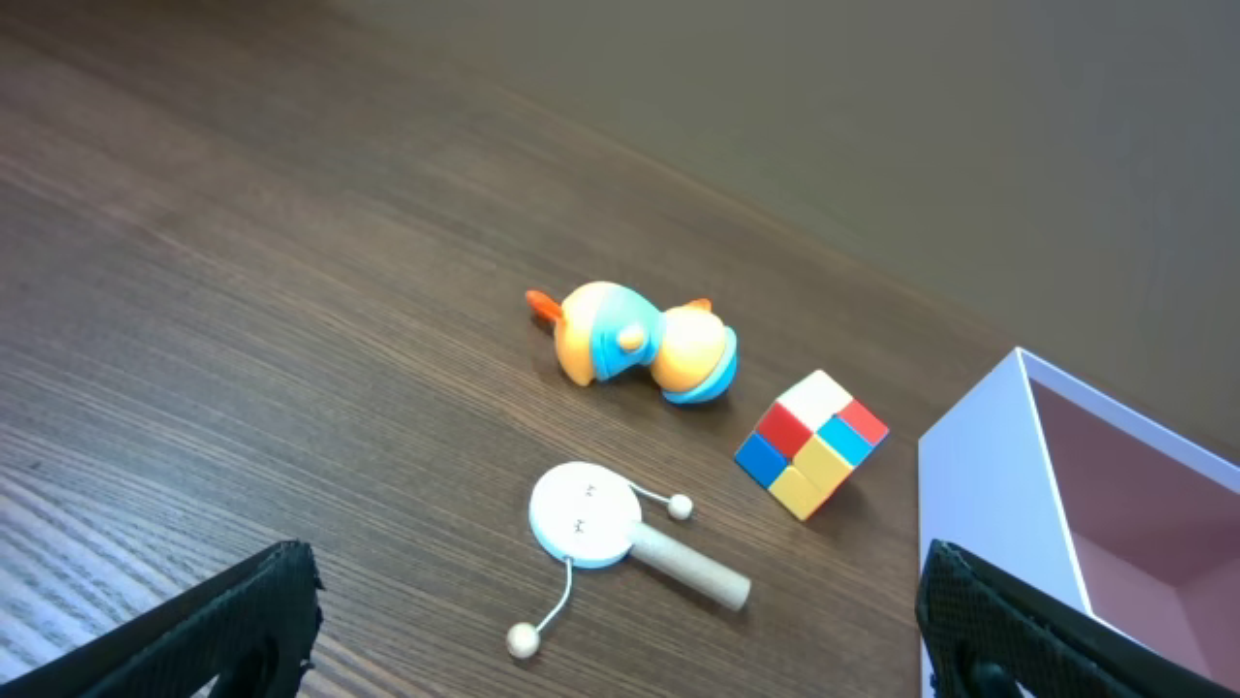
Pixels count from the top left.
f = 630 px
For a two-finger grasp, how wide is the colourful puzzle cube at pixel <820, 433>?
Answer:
About 67 mm.
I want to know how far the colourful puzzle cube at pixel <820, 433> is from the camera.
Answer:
About 312 mm.
